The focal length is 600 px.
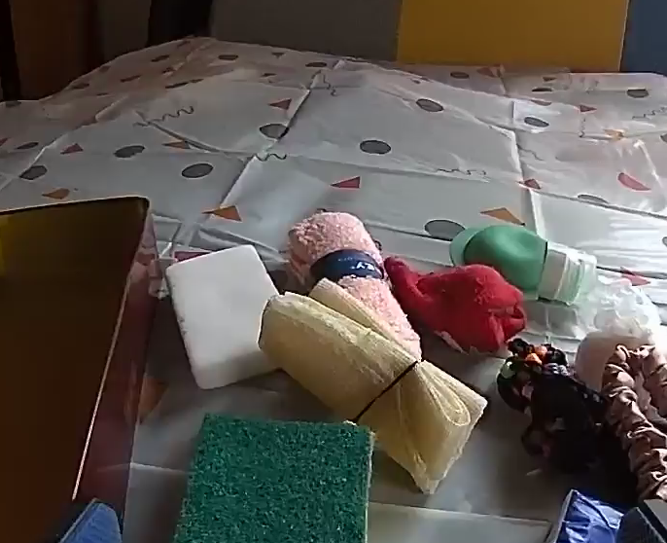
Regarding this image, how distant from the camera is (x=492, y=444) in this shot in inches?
10.53

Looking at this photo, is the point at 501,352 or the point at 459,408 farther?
the point at 501,352

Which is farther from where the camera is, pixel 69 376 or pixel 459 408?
pixel 69 376

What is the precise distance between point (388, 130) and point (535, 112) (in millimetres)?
229

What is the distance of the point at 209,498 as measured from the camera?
204 mm

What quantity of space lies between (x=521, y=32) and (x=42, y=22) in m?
1.077

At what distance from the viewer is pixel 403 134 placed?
600 millimetres

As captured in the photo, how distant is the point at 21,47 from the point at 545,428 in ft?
4.537

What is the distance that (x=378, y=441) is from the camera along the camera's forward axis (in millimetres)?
252

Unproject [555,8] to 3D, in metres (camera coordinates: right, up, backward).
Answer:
(0.357, 0.442, -0.873)

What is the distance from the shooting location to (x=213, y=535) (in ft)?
0.626

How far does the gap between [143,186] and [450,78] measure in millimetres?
557

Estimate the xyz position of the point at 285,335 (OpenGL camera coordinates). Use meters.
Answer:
(-0.021, -0.027, -0.258)

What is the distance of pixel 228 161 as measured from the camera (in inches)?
20.81

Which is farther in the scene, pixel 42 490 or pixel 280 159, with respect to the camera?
pixel 280 159

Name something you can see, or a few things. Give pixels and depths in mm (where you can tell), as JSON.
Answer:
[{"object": "green bottle", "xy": [518, 256], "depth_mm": 352}, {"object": "black scrunchie", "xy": [543, 397], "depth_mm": 261}, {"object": "yellow mesh roll", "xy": [372, 378]}, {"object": "white foam block", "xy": [227, 314], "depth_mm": 310}, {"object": "pink rolled cloth", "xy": [333, 256], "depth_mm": 329}]

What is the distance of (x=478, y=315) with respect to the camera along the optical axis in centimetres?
29.7

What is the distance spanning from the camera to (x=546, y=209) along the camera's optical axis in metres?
0.470
